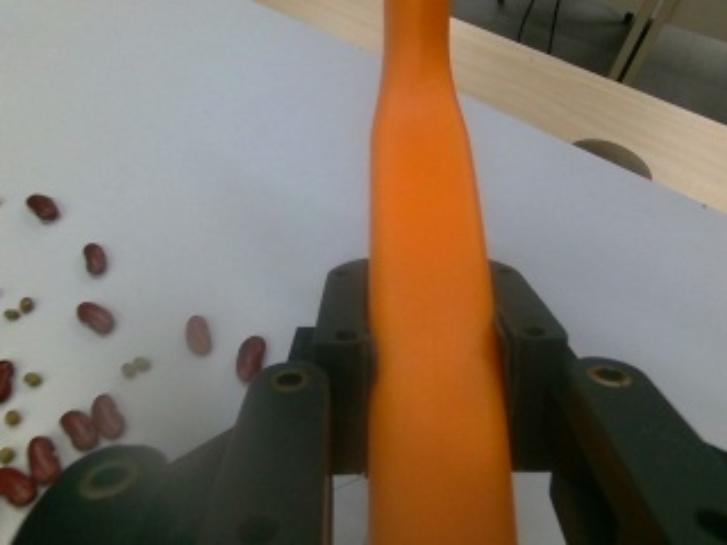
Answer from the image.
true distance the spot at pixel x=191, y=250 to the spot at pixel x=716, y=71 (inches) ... 65.5
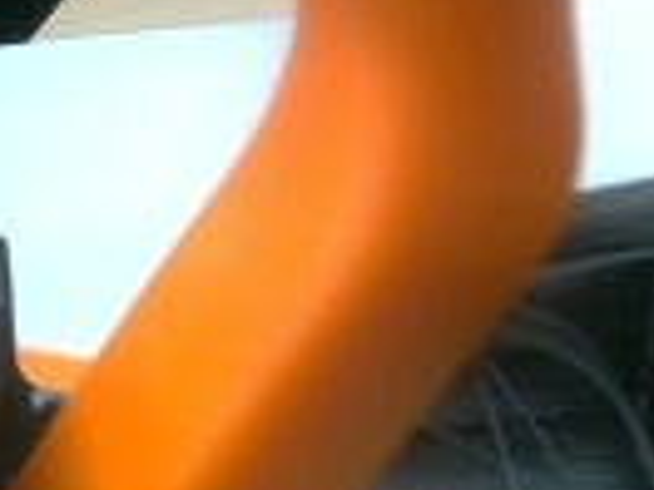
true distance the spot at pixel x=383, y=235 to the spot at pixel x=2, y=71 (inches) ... 18.2
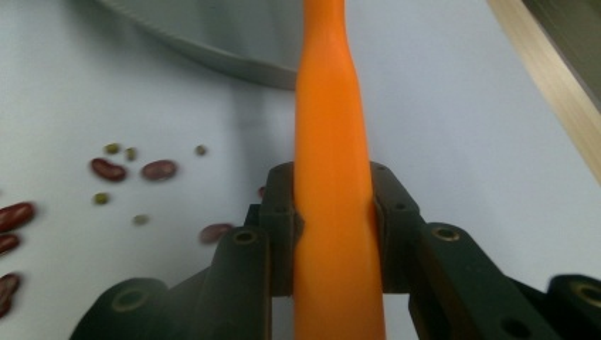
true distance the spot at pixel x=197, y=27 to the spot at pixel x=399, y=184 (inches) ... 6.1
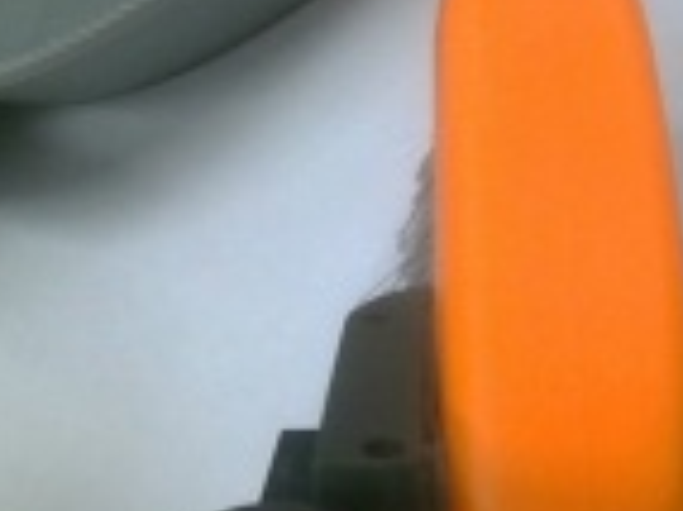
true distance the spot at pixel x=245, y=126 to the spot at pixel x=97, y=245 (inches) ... 1.5
